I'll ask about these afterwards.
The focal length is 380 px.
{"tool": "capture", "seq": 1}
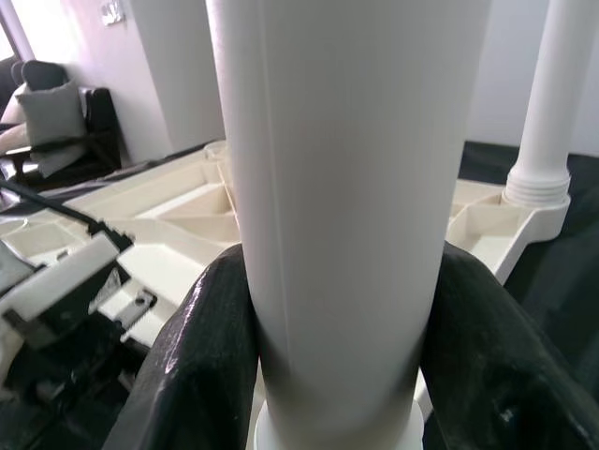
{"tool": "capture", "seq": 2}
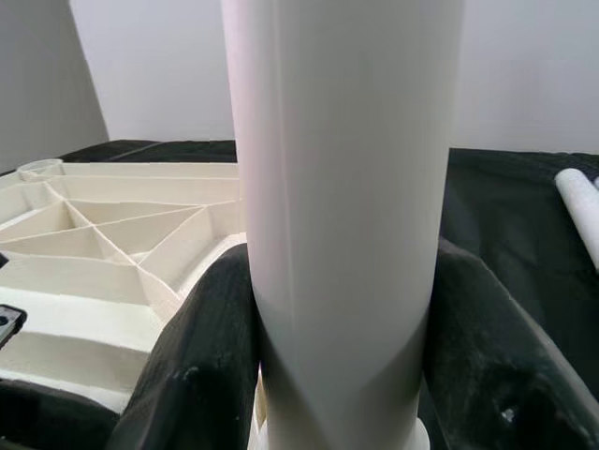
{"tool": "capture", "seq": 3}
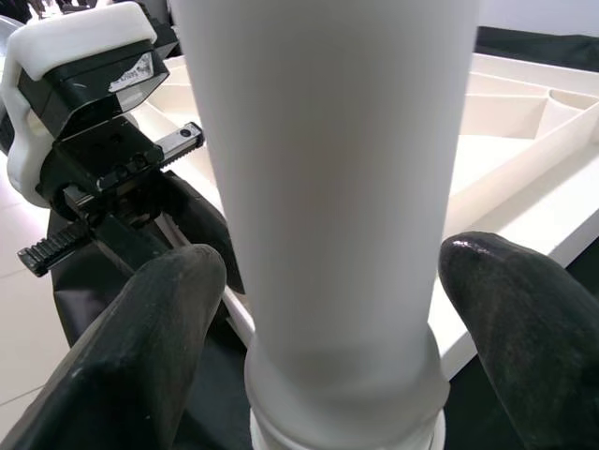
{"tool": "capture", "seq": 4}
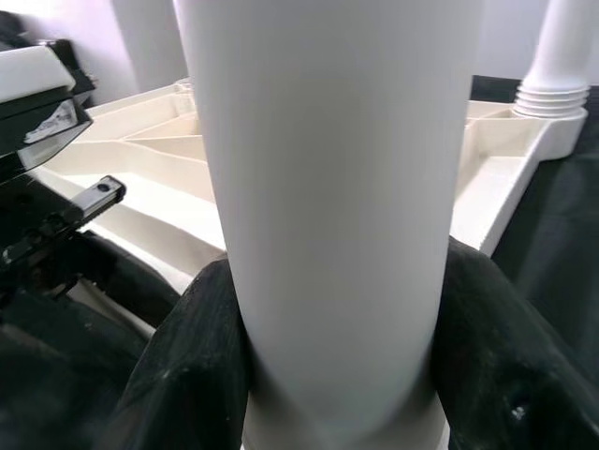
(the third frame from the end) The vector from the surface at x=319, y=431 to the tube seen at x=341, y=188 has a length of 2 in.
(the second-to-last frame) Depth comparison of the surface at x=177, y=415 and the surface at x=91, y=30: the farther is the surface at x=91, y=30.
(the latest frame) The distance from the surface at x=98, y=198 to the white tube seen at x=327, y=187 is 6 in.
